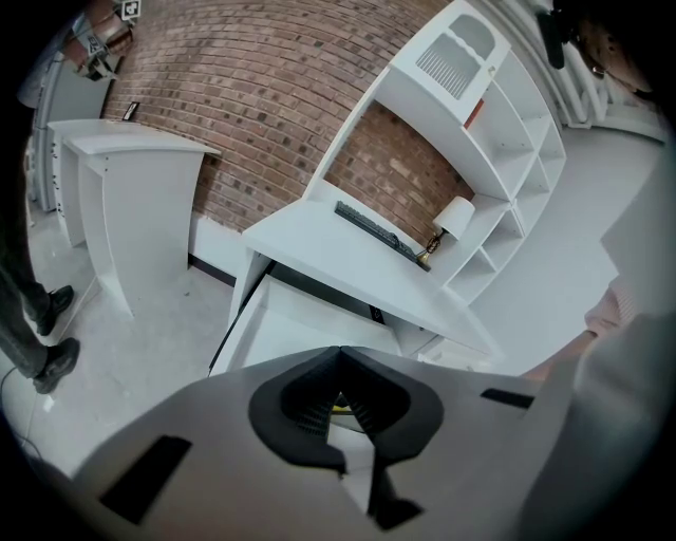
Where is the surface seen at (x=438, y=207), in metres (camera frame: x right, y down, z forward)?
(0.567, -0.359, 0.783)

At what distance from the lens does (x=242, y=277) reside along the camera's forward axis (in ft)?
0.713

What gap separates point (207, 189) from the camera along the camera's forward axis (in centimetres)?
68.0

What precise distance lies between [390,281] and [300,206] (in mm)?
294

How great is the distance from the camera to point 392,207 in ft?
2.588

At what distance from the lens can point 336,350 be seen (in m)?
0.100

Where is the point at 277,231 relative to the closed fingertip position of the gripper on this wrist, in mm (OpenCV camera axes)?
(-96, -109, 106)

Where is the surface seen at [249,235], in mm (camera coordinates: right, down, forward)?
(-104, -42, 171)

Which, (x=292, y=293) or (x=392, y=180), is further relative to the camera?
(x=392, y=180)

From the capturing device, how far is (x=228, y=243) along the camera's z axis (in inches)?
33.69

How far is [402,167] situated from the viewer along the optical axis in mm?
678

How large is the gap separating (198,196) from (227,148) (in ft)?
1.074

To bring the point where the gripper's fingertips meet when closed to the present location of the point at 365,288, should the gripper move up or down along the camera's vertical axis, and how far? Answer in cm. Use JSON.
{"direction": "up", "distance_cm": 2.8}

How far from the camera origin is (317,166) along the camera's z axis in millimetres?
677

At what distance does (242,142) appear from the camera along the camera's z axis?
1.904 feet

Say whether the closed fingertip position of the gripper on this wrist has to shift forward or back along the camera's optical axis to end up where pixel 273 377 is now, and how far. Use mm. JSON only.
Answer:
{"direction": "back", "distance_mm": 46}

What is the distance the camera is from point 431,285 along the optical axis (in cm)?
54.7

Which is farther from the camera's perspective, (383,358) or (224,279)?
(224,279)

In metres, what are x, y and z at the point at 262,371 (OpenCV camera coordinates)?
(-0.038, 0.051, 0.068)

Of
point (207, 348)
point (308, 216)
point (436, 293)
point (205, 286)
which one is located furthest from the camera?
point (205, 286)

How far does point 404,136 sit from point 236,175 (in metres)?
0.853

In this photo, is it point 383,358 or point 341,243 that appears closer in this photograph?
point 383,358

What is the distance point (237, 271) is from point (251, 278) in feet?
2.865

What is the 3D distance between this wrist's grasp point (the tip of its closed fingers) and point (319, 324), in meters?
0.273

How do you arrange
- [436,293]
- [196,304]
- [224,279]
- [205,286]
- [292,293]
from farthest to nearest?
1. [224,279]
2. [205,286]
3. [196,304]
4. [436,293]
5. [292,293]

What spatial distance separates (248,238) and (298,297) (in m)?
0.183

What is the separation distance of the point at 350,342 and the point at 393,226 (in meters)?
0.608
